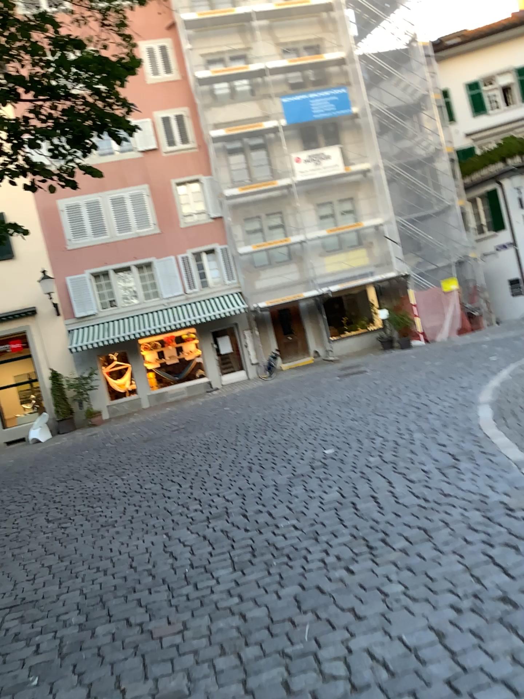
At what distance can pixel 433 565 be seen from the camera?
312cm

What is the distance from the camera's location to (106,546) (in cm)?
467

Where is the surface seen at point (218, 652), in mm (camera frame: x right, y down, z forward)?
(-198, 1453, 2715)

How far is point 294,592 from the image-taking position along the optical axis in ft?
10.4

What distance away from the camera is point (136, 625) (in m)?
3.16

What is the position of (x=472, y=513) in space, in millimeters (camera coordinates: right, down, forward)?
(1369, 1109, 3758)

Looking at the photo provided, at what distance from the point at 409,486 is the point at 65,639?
2.70 m

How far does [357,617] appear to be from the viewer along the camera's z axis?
9.04 feet

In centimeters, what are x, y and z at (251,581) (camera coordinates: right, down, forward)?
(-6, 142, 344)

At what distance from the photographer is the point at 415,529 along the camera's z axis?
145 inches

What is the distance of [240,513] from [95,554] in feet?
3.88

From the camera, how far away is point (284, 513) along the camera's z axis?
181 inches

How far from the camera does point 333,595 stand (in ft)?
9.94

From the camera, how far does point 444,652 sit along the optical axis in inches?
91.9
